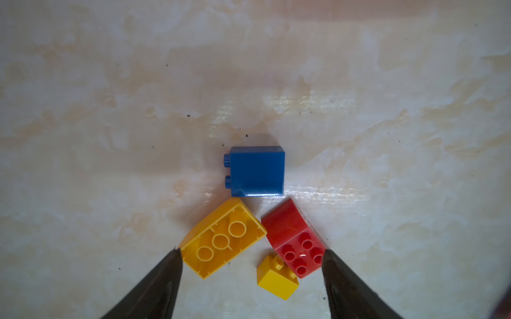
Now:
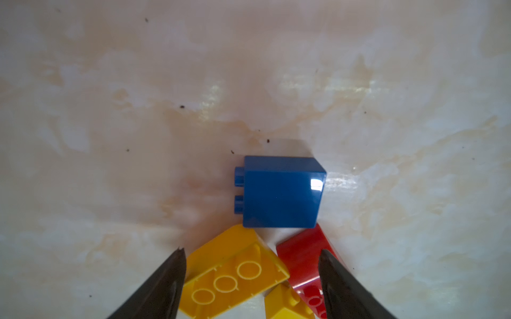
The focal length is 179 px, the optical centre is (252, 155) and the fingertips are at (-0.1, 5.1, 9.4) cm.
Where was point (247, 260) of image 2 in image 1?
[235, 220]
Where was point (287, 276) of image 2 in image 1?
[265, 233]
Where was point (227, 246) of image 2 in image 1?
[221, 212]
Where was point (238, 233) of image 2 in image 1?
[228, 202]
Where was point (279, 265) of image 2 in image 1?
[258, 224]
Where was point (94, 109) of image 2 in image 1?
[133, 120]
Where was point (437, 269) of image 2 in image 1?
[398, 238]
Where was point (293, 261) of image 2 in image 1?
[275, 230]
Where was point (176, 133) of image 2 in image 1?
[184, 133]
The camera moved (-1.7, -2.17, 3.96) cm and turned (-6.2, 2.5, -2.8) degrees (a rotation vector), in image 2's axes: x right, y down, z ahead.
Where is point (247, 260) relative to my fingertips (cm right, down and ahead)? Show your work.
In image 1: (235, 220)
Lens distortion: small
With the camera's turn undone = (235, 220) rotated by (6.2, -2.5, 2.8) degrees = (225, 198)
Disparity in y = 198 − 260 = -62 px
Pixels from centre = 198 − 155 = 43 px
Depth = (focal length × move down − pixels from centre × move ahead) ÷ disparity = (179 × (-2.17) − 43 × 3.96) ÷ (-62) = (-388.43 − 170.28) ÷ (-62) = -558.71 ÷ (-62) = 9.0 cm
Right of the camera ≈ -0.2 cm
Down from the camera ≈ 4.9 cm
From the fingertips = (right, down, depth) − fingertips = (-0.2, 4.9, 9.0) − (-0.1, 5.1, 9.4) = (-0.1, -0.2, -0.4) cm
Between the fingers? yes
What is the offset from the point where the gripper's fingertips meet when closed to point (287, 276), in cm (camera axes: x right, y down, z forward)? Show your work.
In image 1: (265, 233)
Lens distortion: small
With the camera's turn undone = (265, 233) rotated by (6.2, -2.5, 2.8) degrees = (254, 211)
Disparity in y = 211 − 276 = -65 px
Pixels from centre = 211 − 155 = 56 px
Depth = (focal length × move down − pixels from centre × move ahead) ÷ disparity = (179 × (-2.17) − 56 × 3.96) ÷ (-65) = (-388.43 − 221.76) ÷ (-65) = -610.19 ÷ (-65) = 9.4 cm
Right of the camera ≈ 1.8 cm
Down from the camera ≈ 5.9 cm
From the fingertips = (right, down, depth) − fingertips = (1.8, 5.9, 9.4) − (-0.1, 5.1, 9.4) = (1.9, 0.8, 0.0) cm
Between the fingers? yes
